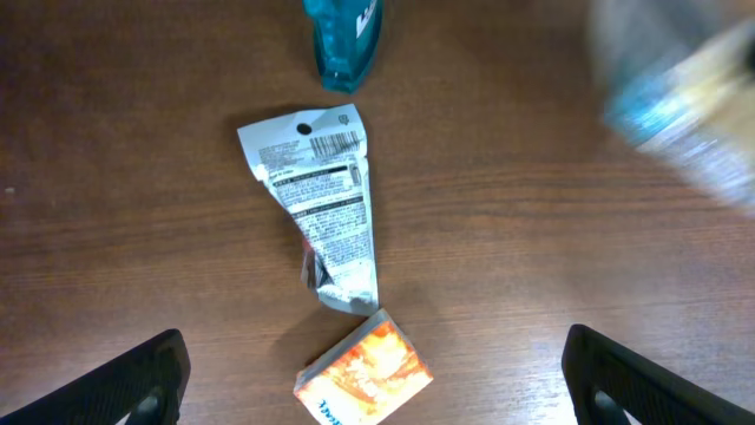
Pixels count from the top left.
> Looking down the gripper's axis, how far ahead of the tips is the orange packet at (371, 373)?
I'd say 9.6 centimetres.
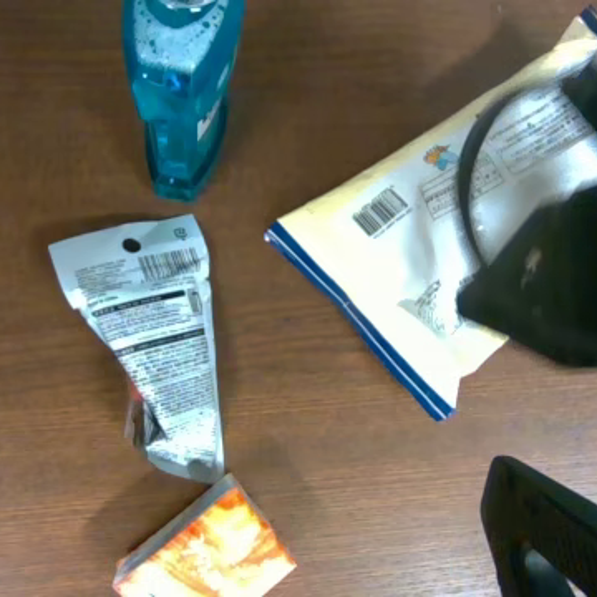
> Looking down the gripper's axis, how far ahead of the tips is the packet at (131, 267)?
I'd say 17.9 centimetres.
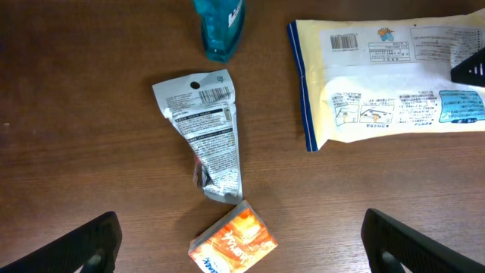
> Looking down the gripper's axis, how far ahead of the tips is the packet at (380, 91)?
I'd say 16.5 centimetres.
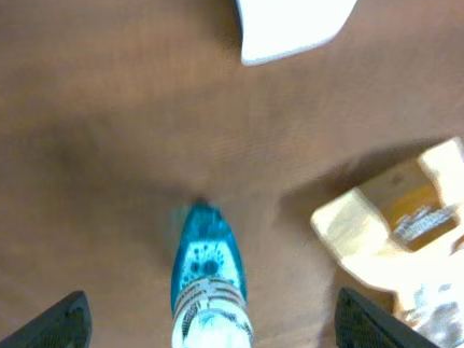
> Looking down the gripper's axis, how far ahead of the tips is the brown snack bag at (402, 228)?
I'd say 16.3 centimetres.
